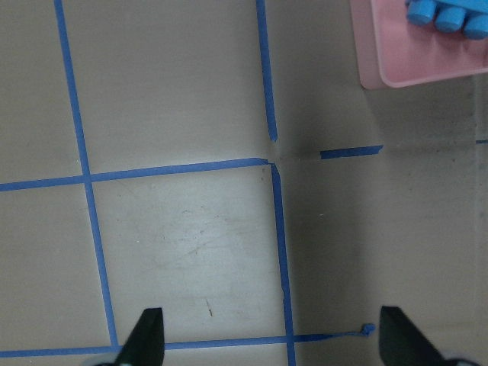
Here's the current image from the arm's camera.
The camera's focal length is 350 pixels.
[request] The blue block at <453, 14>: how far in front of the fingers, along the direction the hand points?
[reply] Estimated 177 mm.
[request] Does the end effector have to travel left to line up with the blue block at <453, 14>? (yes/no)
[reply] no
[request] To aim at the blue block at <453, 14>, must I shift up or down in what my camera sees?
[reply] Up, in the camera frame.
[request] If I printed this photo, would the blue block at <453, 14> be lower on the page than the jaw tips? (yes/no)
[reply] No.
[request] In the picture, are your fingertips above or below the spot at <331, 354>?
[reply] In the picture, the fingertips are above the spot at <331, 354>.
